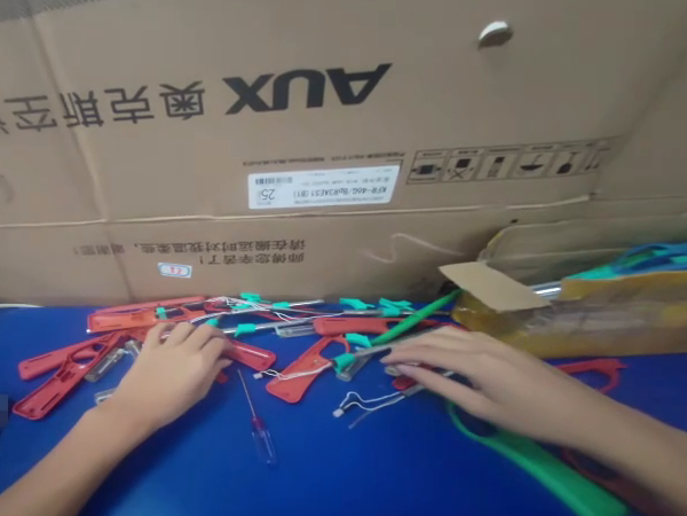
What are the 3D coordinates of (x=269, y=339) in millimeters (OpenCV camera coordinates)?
(-83, 127, 427)

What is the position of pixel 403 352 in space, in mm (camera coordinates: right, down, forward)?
(49, 109, 347)

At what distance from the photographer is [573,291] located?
40.1 cm

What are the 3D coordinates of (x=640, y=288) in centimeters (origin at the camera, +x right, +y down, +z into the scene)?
(23.7, 4.1, 42.5)

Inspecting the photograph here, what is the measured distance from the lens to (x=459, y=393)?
31.0cm

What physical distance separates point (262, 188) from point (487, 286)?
0.260 meters

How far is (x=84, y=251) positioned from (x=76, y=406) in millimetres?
244

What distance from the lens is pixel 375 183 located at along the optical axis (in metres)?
0.415

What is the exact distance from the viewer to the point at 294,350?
41.3cm

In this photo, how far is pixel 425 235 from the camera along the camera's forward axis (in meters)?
0.479

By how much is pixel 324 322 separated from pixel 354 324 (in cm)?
3.6

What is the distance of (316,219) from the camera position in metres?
0.431

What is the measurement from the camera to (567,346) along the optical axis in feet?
1.532

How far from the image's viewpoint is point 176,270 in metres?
0.435

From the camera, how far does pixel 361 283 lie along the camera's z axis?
515 mm
